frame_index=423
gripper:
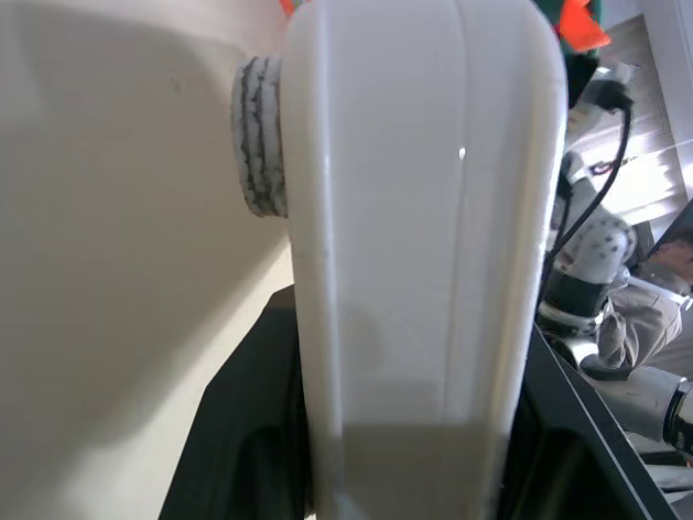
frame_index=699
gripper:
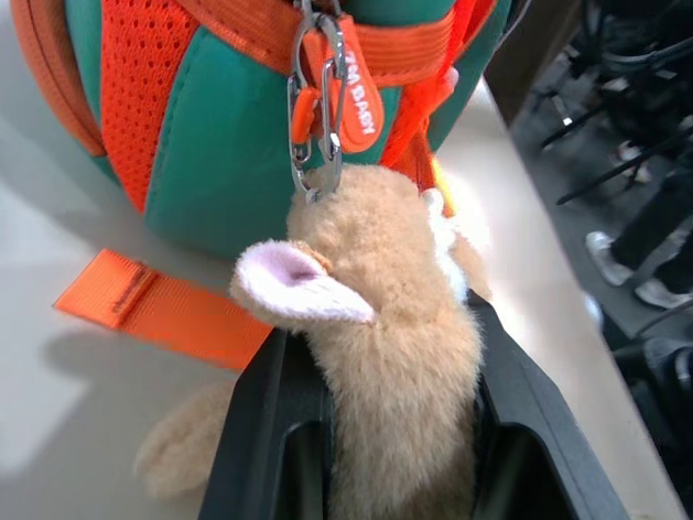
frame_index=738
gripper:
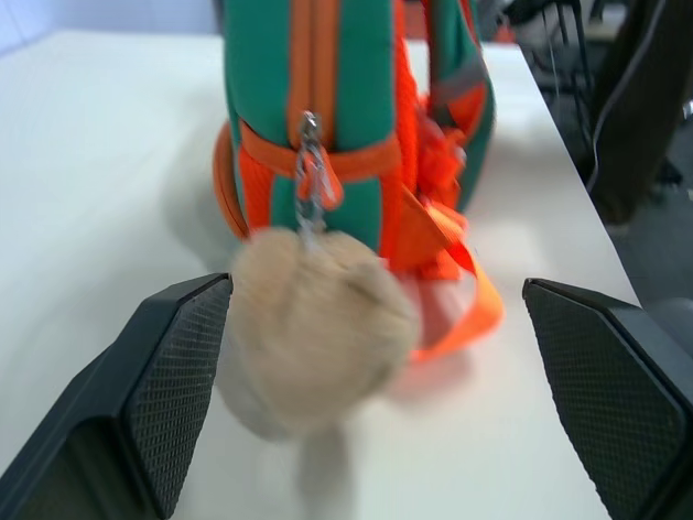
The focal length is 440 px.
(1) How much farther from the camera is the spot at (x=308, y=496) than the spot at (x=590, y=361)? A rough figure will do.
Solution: The spot at (x=308, y=496) is 10 centimetres farther back.
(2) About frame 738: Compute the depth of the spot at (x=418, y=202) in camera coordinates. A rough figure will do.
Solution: I'd estimate 21 centimetres.
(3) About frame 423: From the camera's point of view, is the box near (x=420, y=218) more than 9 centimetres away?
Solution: no
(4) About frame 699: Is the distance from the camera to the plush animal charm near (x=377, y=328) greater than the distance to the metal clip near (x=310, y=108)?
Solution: no
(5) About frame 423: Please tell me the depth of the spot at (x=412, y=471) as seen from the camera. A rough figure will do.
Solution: It's about 6 centimetres away.
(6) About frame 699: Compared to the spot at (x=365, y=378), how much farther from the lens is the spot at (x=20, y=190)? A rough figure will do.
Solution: 9 centimetres more distance.
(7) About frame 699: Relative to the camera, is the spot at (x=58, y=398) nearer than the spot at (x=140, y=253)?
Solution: yes
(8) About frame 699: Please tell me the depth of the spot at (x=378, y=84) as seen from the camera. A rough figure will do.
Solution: It's about 10 centimetres away.
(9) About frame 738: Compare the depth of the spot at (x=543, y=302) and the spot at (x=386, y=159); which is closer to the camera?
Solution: Looks like the spot at (x=543, y=302).
